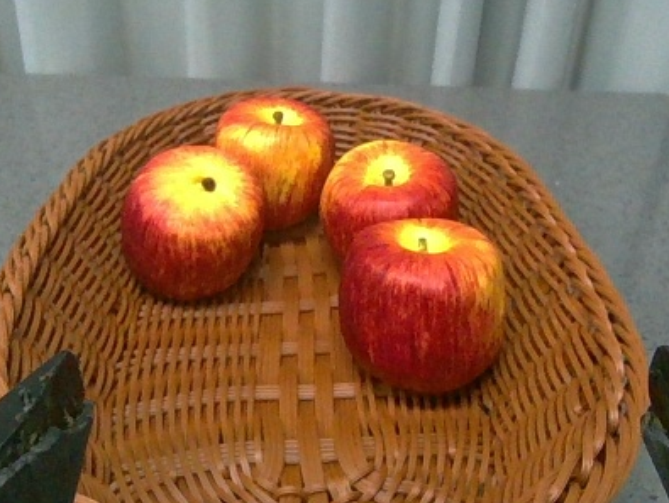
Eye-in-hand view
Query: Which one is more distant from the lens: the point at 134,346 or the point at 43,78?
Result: the point at 43,78
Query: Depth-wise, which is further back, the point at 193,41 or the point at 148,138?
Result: the point at 193,41
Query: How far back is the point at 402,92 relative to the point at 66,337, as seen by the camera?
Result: 0.382 metres
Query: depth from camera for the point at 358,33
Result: 0.646 metres
